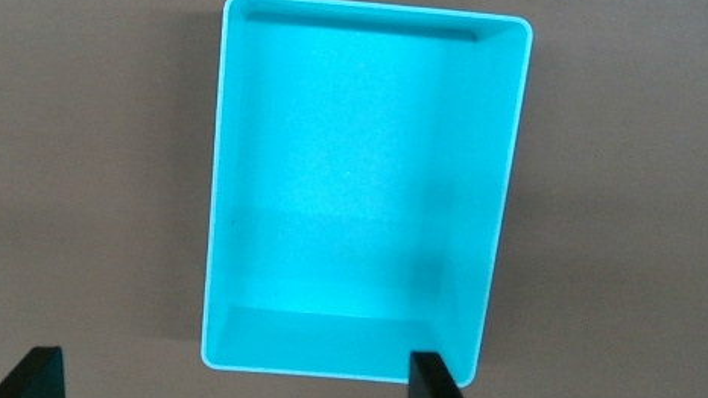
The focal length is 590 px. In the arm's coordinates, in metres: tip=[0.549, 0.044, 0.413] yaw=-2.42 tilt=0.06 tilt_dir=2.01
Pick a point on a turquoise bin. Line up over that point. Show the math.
Turquoise bin: at (369, 116)
Where the gripper would land: (271, 138)
Offset right in the picture ~ 0.096 m
Offset up in the picture ~ 0.021 m
Picture right, in the arm's axes = (cos(yaw), sin(yaw)) = (cos(-2.42), sin(-2.42)) = (-0.751, -0.661)
Picture up, in the arm's axes = (-sin(yaw), cos(yaw)) = (0.661, -0.751)
Move = offset right * picture right + offset up * picture up = 0.096 * (-0.751, -0.661) + 0.021 * (0.661, -0.751) = (-0.058, -0.079) m
Target = tip + move = (0.549, 0.044) + (-0.058, -0.079) = (0.491, -0.035) m
Distance to move = sqrt((-0.058)**2 + (-0.079)**2) = 0.098 m
Lined up already (within 0.02 m)? 0.098 >= 0.02, so no
